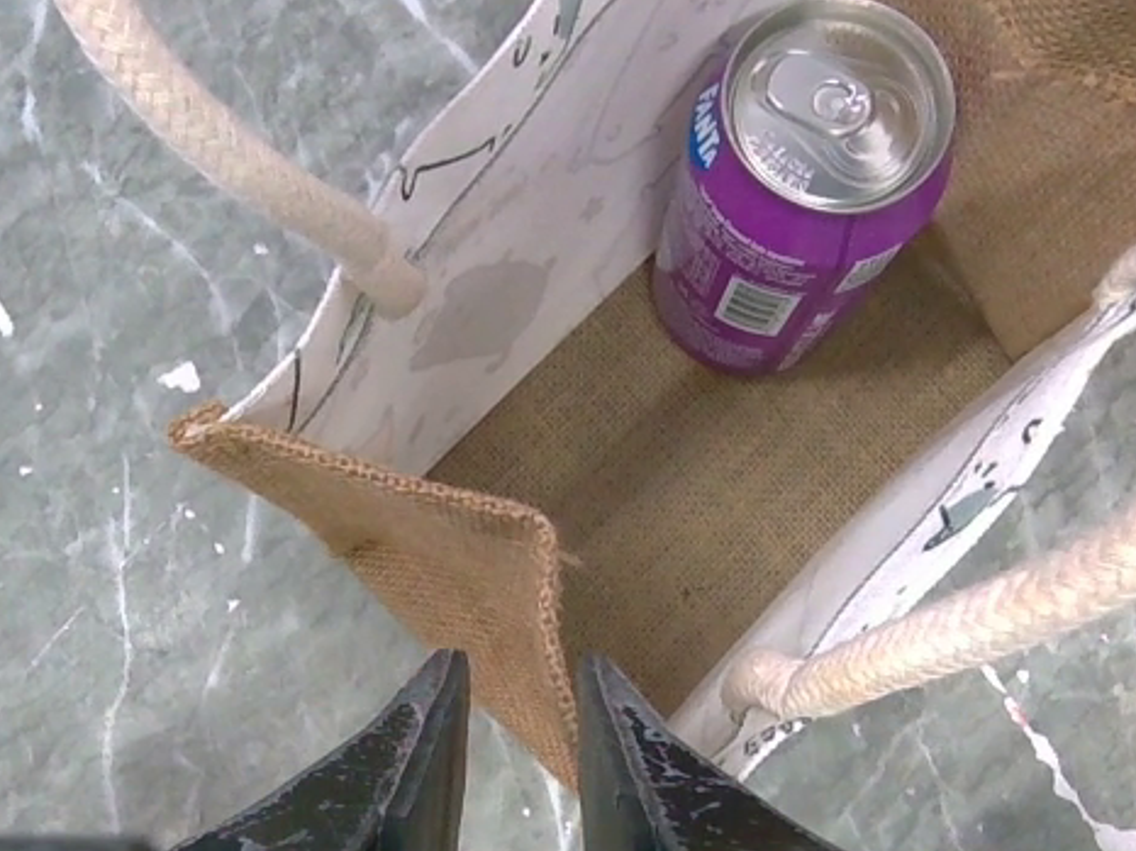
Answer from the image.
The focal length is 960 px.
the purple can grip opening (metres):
0.061
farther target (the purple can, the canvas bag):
canvas bag
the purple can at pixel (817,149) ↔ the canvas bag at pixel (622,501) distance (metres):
0.131
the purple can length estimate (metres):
0.110
